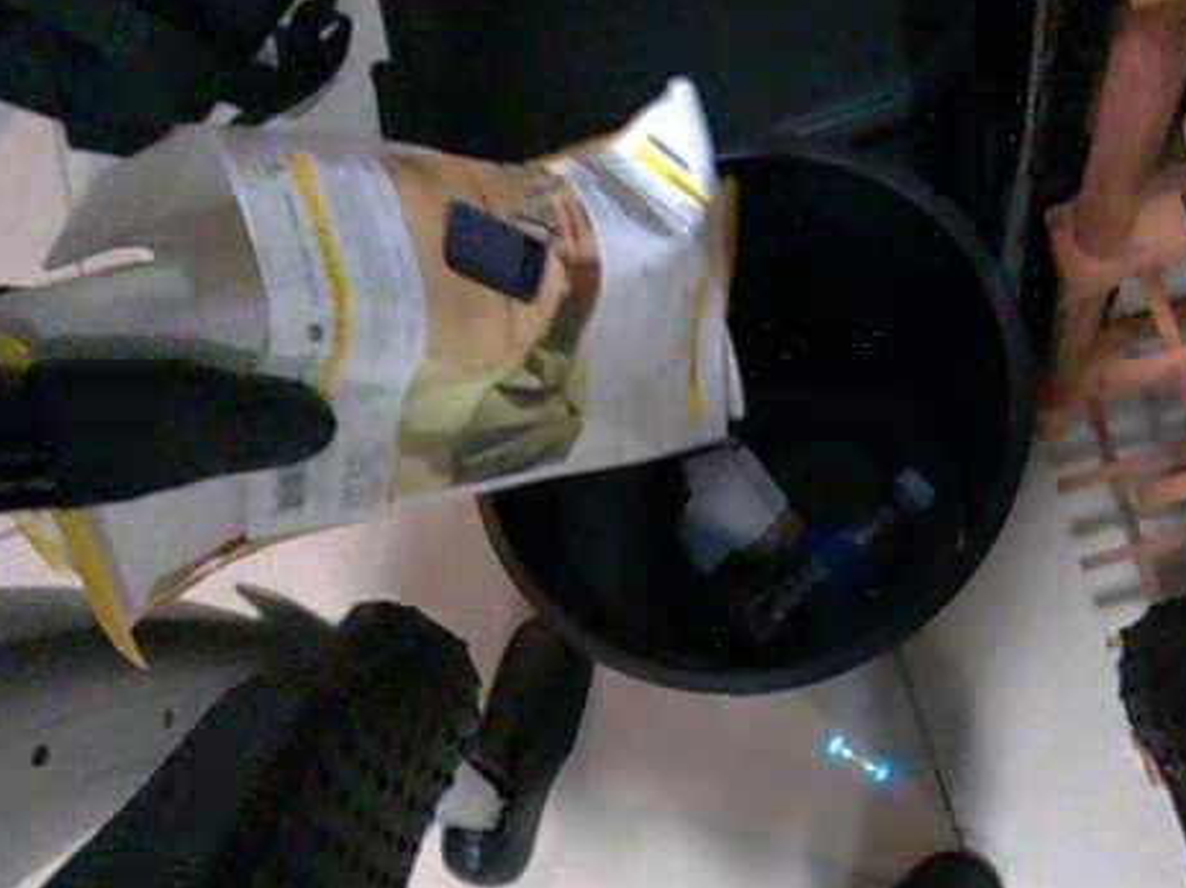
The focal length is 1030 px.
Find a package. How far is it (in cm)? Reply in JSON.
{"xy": [499, 322], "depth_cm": 26.0}
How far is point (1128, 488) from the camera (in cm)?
62.1
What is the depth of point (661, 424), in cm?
33.7
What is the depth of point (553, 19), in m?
0.52
